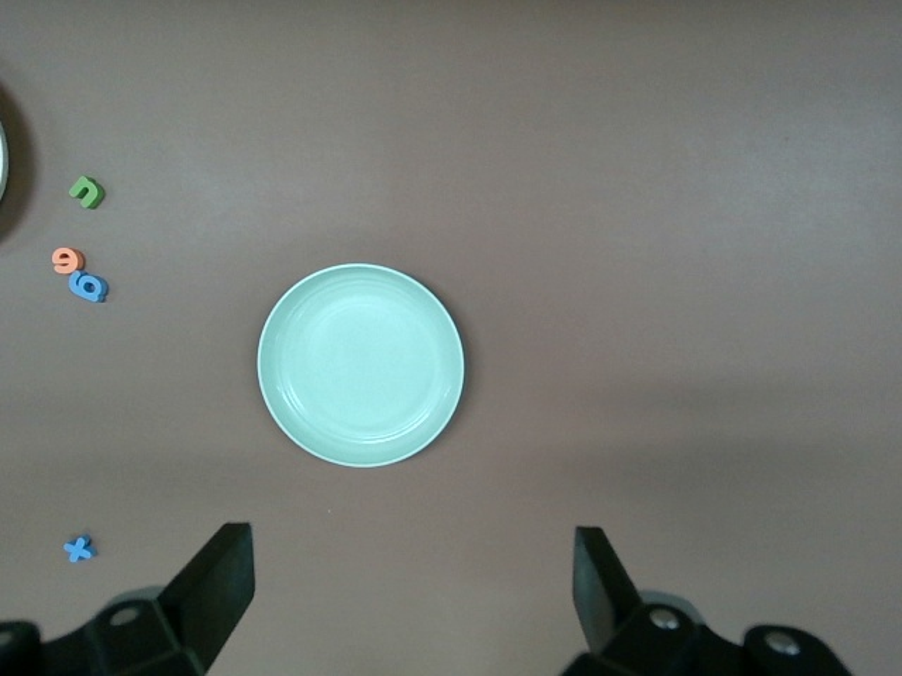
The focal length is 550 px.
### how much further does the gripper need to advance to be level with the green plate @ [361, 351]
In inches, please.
14.9 inches

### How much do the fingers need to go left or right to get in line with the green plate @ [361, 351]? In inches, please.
3.1 inches to the left

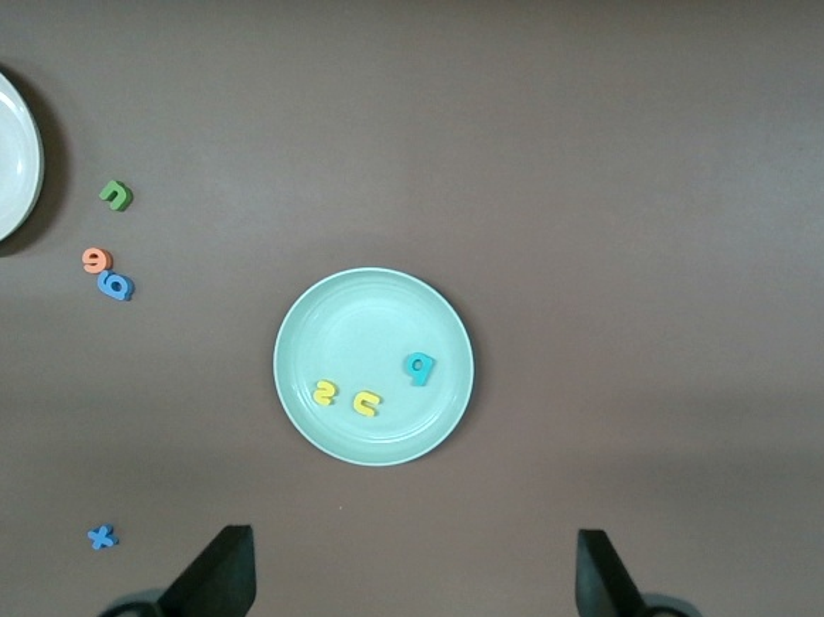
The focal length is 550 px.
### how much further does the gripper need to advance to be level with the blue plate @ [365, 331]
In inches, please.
15.6 inches

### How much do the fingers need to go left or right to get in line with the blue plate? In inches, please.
3.0 inches to the left

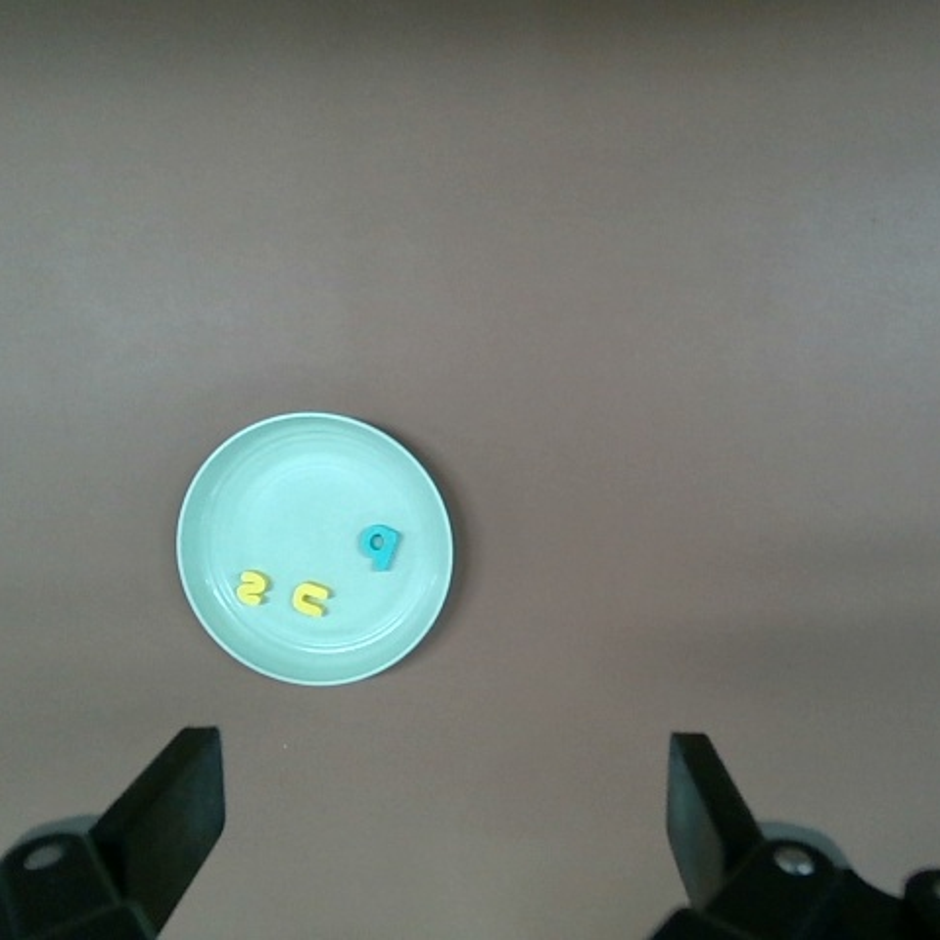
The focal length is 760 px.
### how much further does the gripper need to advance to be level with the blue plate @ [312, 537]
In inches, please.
15.5 inches

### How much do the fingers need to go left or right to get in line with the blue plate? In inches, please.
4.9 inches to the left

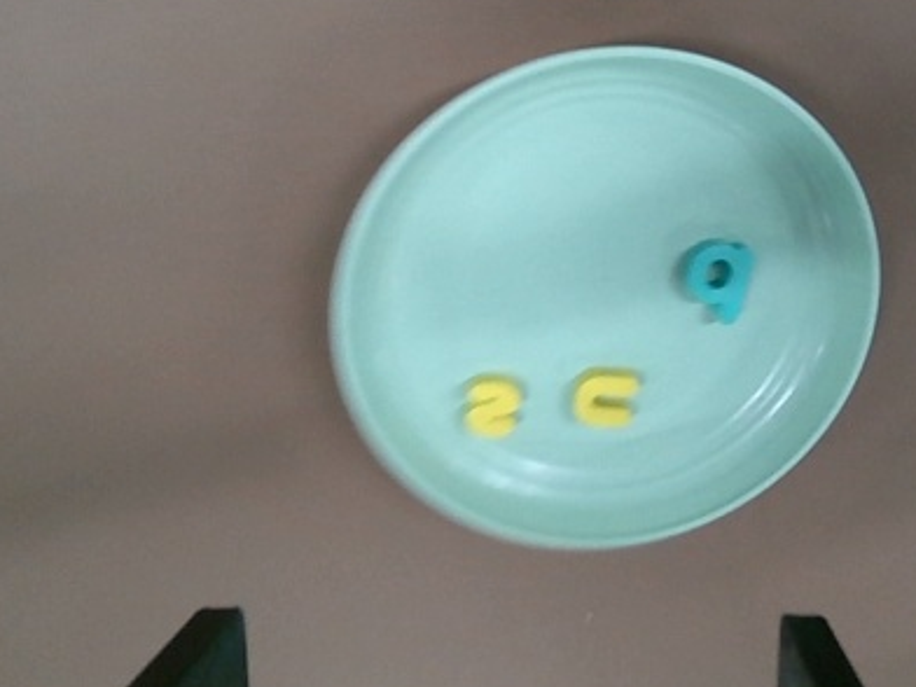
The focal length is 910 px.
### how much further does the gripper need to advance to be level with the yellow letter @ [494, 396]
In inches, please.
7.5 inches

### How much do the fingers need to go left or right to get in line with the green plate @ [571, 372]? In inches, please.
0.4 inches to the right

